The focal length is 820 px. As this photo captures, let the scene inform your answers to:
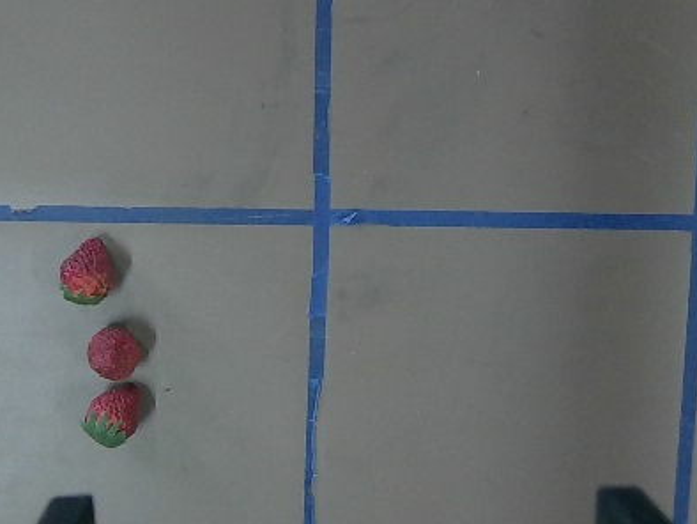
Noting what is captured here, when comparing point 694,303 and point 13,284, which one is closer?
point 13,284

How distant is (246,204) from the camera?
1.626ft

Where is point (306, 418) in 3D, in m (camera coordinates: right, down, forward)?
(-0.026, 0.098, 0.520)

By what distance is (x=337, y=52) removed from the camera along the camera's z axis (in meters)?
0.488

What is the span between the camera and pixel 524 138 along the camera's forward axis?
0.508m

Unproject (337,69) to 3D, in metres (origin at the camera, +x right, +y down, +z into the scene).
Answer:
(-0.007, -0.115, 0.489)

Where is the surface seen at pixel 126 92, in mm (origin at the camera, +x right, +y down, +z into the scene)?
(-132, -101, 477)

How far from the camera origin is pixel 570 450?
542 millimetres

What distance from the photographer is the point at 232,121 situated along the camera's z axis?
1.598ft

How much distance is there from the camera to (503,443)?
53.6 cm

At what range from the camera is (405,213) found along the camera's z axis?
50.7 cm

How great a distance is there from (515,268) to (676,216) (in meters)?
0.105

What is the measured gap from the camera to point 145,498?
1.693ft

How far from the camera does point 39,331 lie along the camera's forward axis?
0.493 meters

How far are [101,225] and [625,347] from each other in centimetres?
33.4

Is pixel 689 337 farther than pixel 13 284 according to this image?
Yes

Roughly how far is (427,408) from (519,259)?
109 millimetres

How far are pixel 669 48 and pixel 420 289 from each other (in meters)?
0.210

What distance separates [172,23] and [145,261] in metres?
0.144

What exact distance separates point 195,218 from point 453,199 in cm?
15.8
